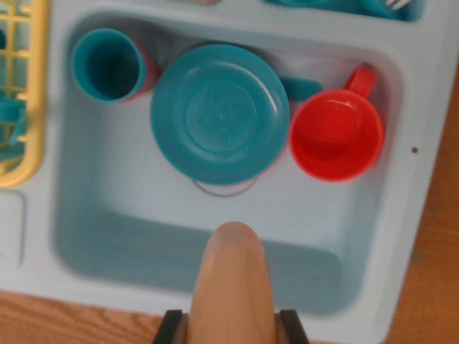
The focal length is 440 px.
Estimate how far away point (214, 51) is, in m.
0.359
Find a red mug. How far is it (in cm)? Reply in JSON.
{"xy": [337, 132], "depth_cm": 36.4}
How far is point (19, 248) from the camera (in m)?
0.352
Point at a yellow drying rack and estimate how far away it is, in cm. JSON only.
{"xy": [36, 12], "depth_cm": 30.4}
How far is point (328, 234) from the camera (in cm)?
40.7
